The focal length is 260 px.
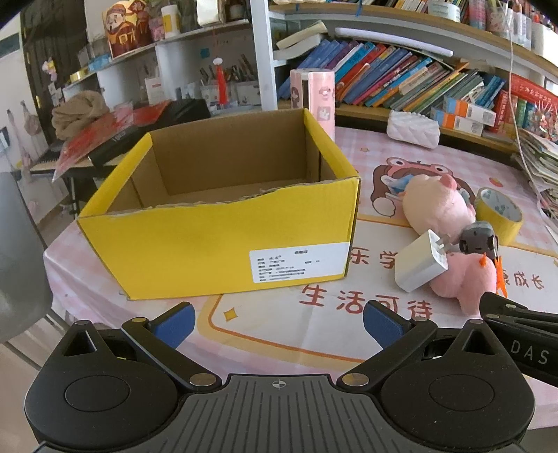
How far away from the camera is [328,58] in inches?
23.05

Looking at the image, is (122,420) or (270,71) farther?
(270,71)

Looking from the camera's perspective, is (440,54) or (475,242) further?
(440,54)

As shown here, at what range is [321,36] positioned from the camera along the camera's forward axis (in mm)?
551

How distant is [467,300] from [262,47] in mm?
661

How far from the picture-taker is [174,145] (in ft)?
1.159

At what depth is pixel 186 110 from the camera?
2.241ft

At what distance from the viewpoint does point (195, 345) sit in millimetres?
211

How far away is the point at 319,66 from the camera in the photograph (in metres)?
0.609

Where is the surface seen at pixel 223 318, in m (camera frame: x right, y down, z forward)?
(-0.052, 0.087, 0.232)

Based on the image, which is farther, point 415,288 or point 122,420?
point 415,288

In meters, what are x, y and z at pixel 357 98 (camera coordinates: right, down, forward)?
(0.211, -0.352, 0.628)

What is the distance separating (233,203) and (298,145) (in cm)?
22.5

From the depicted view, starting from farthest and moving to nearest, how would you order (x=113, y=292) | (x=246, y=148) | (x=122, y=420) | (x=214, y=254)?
(x=246, y=148)
(x=113, y=292)
(x=214, y=254)
(x=122, y=420)

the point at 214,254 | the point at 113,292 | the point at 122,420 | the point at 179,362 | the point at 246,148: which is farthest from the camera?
the point at 246,148

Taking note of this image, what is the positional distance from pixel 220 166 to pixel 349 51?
49.0 cm

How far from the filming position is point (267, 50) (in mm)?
544

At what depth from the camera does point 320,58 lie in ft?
1.944

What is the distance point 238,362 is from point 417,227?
9.40 inches

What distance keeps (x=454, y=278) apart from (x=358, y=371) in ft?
0.670

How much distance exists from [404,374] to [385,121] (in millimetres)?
651

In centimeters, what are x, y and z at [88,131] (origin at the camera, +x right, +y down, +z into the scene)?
(-71.8, -37.3, 74.6)

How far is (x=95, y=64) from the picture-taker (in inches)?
30.44
